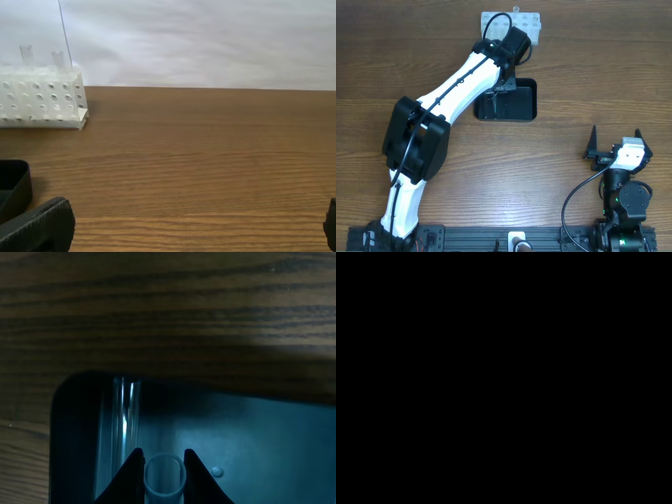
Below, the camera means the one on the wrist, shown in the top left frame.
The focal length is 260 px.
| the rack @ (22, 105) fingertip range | 44 centimeters |
